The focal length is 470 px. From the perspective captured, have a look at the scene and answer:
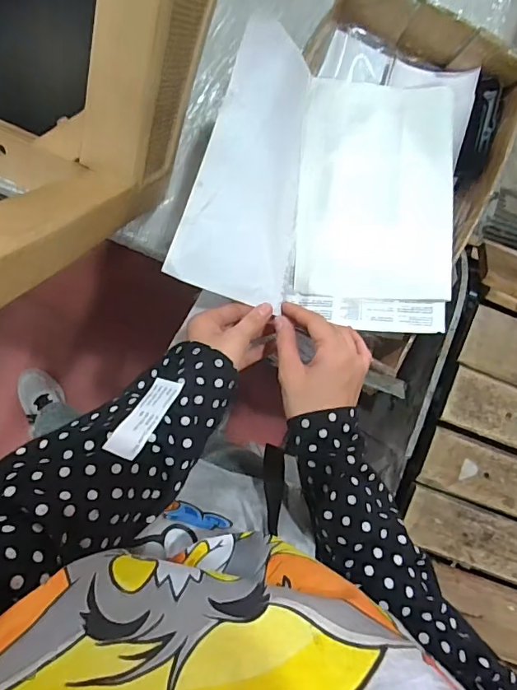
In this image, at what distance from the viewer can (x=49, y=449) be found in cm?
35.2

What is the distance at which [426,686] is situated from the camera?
188 mm

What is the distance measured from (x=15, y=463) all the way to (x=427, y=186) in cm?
47.7

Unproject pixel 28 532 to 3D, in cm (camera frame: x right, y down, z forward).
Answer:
(-13.7, 11.2, 28.2)

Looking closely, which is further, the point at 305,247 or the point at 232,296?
the point at 305,247

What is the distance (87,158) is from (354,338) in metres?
0.30

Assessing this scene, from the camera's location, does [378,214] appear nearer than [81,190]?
No

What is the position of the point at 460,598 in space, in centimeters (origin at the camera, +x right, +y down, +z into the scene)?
(31.6, 39.5, 73.8)

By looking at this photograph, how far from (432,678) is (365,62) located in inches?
22.59

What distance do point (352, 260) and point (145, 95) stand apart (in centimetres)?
26.1

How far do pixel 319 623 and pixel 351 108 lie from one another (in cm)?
51.5

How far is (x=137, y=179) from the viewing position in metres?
0.42

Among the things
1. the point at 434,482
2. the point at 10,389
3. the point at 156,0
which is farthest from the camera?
the point at 10,389

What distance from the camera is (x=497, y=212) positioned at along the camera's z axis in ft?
3.39

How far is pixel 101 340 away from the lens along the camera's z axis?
1212 millimetres

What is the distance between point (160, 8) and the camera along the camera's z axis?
14.16 inches

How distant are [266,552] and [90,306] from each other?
1.03 metres

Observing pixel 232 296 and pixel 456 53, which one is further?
pixel 456 53

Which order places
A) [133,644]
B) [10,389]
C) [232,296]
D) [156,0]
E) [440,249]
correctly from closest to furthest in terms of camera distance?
[133,644] → [156,0] → [232,296] → [440,249] → [10,389]

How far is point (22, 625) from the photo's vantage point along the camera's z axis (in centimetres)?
19.1

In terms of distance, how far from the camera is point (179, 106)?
1.600 ft

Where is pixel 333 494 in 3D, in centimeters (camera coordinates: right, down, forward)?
(6.1, 12.3, 38.9)

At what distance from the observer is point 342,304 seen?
0.51 metres
